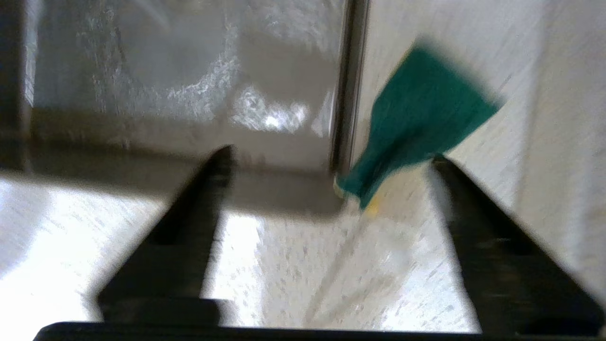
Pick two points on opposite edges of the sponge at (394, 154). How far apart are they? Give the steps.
True span ≈ 10.1 cm
Edges: (359, 200), (460, 71)
Apparent span = √((460 - 359)² + (200 - 71)²) = 164 px
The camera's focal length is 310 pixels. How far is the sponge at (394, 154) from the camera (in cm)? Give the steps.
Distance from the camera = focal length · true span / apparent span = 310 · 10.1 / 164 = 19.1 cm
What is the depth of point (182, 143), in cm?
22.4
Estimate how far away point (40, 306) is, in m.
0.228
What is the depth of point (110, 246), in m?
0.218
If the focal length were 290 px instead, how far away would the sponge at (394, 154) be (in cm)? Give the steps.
Distance from the camera = focal length · true span / apparent span = 290 · 10.1 / 164 = 17.9 cm
